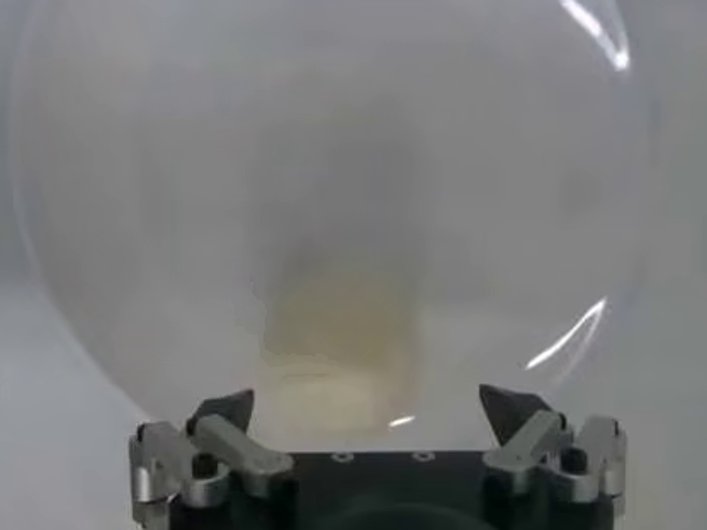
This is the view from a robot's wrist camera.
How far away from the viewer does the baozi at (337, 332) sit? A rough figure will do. 0.30 metres
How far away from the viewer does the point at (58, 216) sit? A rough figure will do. 0.25 metres
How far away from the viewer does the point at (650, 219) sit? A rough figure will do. 0.34 metres
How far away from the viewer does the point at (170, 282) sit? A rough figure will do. 0.27 metres
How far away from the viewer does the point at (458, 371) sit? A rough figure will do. 0.32 metres
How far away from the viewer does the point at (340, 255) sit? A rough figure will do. 0.29 metres
